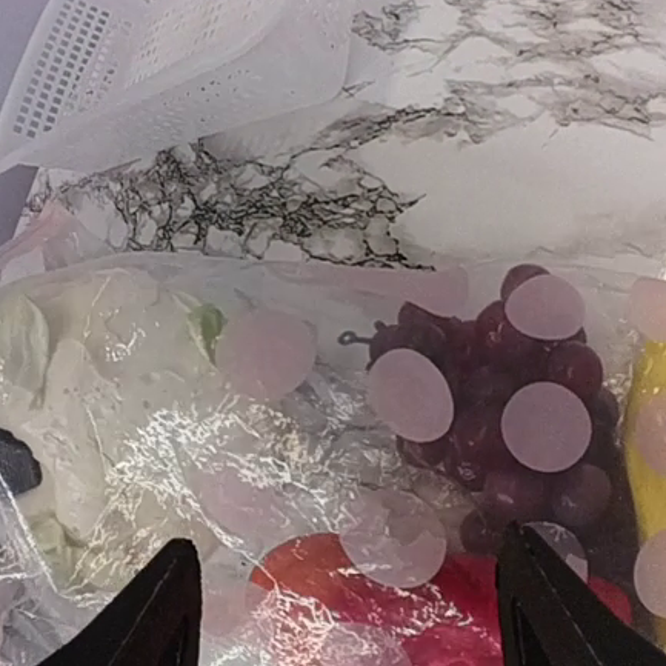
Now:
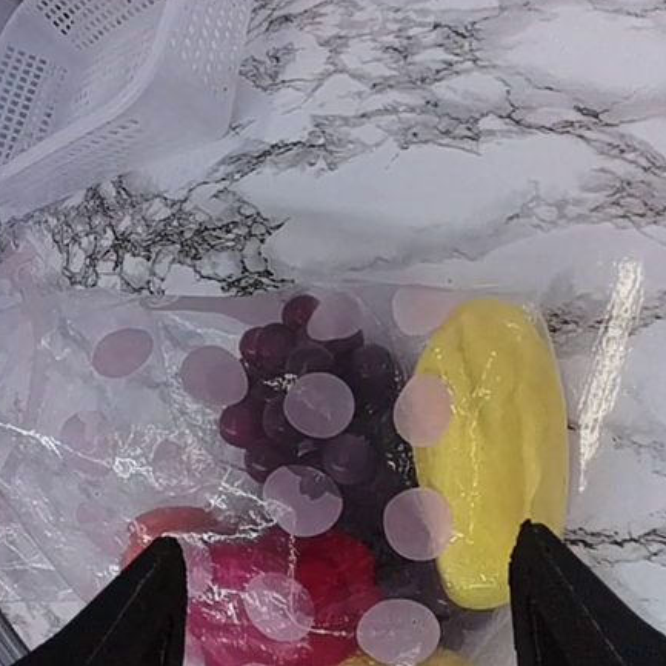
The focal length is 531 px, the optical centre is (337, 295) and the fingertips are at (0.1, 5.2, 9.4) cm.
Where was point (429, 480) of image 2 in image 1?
out of view
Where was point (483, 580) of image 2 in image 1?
out of view
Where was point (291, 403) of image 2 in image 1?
[510, 422]
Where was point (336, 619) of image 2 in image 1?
out of view
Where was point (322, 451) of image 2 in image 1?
[550, 486]
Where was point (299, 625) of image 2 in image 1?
out of view
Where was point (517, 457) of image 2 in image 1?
out of view
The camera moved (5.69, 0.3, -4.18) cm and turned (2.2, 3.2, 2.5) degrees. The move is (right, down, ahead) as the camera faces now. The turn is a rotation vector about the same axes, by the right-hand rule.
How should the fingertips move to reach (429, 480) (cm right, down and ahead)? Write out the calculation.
Match in image 1: out of view, so can't triangulate
Depth by eye: about 17.0 cm
Right of the camera: about 3.1 cm
Down from the camera: about 6.2 cm
Offset = (right, down, depth) - fingertips = (3.1, 6.2, 17.0) - (0.1, 5.2, 9.4) = (3.0, 1.0, 7.6) cm
Between the fingers? no
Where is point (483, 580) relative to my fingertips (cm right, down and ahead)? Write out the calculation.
Match in image 1: out of view, so can't triangulate
Depth by eye: about 14.9 cm
Right of the camera: about 4.7 cm
Down from the camera: about 9.1 cm
Offset = (right, down, depth) - fingertips = (4.7, 9.1, 14.9) - (0.1, 5.2, 9.4) = (4.6, 3.9, 5.5) cm
Between the fingers? no
